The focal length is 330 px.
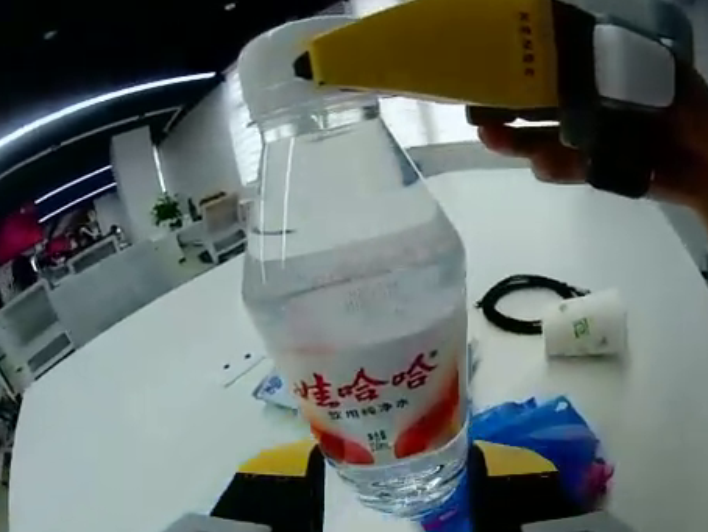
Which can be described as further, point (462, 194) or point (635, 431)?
point (462, 194)

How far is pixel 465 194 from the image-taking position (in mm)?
1139

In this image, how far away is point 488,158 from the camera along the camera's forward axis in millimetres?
2233

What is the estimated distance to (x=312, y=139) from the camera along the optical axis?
0.07 m

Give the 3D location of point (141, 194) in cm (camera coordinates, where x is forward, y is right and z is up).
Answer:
(452.7, -352.7, 121.7)

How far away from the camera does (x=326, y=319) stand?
6.6 cm

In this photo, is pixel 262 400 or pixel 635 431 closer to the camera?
pixel 635 431

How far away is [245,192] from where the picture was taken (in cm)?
463.2

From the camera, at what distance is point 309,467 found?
3.35 inches

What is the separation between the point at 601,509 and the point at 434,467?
16.8 centimetres

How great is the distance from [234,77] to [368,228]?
508.2 cm

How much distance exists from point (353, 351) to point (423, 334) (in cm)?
1.5

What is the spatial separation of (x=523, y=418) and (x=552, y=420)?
2.0cm

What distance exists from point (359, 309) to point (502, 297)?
41.2 centimetres

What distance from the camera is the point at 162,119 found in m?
4.83

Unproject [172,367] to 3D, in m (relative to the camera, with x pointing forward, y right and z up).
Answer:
(0.454, -0.296, -0.152)

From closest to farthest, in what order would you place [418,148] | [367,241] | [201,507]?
[367,241]
[201,507]
[418,148]

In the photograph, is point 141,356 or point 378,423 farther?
point 141,356

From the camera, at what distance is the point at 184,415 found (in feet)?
1.11

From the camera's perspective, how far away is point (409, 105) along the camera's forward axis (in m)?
2.53

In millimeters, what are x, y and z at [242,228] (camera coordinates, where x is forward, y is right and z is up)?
(3182, -1123, 381)

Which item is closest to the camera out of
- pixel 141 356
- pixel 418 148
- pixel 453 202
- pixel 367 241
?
pixel 367 241

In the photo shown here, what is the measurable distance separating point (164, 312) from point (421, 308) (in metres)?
0.80
